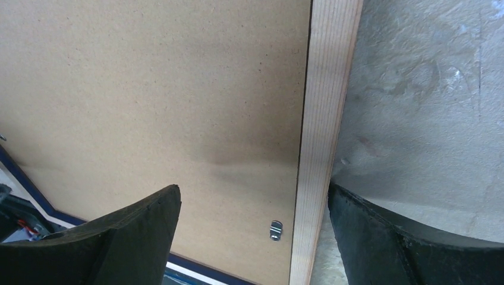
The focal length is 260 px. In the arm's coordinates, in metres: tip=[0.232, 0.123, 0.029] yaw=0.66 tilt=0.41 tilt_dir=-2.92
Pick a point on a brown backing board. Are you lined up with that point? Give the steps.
Brown backing board: pixel (151, 86)
Where the gripper would land: (261, 176)
Gap right in the picture ≈ -0.068 m
Gap up in the picture ≈ 0.048 m
Picture right, in the arm's axes = (cos(yaw), sin(yaw)) = (cos(0.66), sin(0.66)) = (0.790, 0.613)
Picture up, in the arm's axes = (-sin(yaw), cos(yaw)) = (-0.613, 0.790)
Move = gap right · picture right + gap up · picture up = -0.068 · (0.790, 0.613) + 0.048 · (-0.613, 0.790) = (-0.083, -0.004) m
New position = tip + move = (0.232, 0.123) + (-0.083, -0.004) = (0.149, 0.119) m
Distance to move = √((-0.083)² + (-0.004)²) = 0.083 m
Lined up (within 0.02 m)? 0.083 ≥ 0.02, so no
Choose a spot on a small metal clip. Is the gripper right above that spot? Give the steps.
Small metal clip: pixel (275, 228)
Where the gripper would land: (261, 176)
Gap right in the picture ≈ 0.011 m
Gap up in the picture ≈ -0.050 m
Picture right, in the arm's axes = (cos(yaw), sin(yaw)) = (cos(0.66), sin(0.66)) = (0.790, 0.613)
Picture up, in the arm's axes = (-sin(yaw), cos(yaw)) = (-0.613, 0.790)
Move = gap right · picture right + gap up · picture up = 0.011 · (0.790, 0.613) + (-0.050) · (-0.613, 0.790) = (0.039, -0.033) m
New position = tip + move = (0.232, 0.123) + (0.039, -0.033) = (0.271, 0.090) m
Distance to move = √(0.039² + (-0.033)²) = 0.051 m
Lined up (within 0.02 m)? 0.051 ≥ 0.02, so no
